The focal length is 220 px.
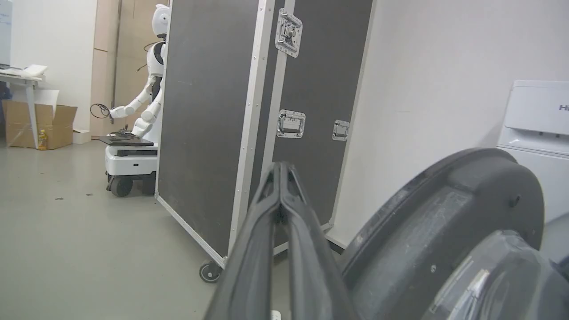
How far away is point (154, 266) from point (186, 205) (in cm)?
30.3

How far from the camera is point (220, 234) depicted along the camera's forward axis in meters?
0.861

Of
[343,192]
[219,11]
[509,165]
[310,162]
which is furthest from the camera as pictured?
[343,192]

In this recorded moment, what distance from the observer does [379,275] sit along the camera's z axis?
173 mm

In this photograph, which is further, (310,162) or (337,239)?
(337,239)

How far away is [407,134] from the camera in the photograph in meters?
1.050

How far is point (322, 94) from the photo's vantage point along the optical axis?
0.983m

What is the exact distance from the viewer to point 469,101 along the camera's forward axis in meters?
0.873

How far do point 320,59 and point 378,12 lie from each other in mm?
543

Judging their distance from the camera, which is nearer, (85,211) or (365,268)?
(365,268)

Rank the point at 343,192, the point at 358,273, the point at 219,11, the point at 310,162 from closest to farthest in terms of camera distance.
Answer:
the point at 358,273
the point at 219,11
the point at 310,162
the point at 343,192

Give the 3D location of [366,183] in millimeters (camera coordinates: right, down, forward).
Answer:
(464, 154, 1210)

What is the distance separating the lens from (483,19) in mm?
821

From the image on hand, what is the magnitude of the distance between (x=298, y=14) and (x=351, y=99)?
1.827ft

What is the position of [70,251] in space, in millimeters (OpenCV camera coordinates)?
(-1019, 459, 991)

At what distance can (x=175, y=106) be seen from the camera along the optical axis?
45.29 inches

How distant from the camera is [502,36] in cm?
78.6

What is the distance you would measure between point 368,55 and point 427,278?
1.240 metres

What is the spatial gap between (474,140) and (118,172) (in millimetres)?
2207

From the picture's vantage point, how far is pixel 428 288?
18.4 centimetres

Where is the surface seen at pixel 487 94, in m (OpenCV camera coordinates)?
(0.821, -0.246, 0.828)

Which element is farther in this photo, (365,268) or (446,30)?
(446,30)

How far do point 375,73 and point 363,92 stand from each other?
11.4cm
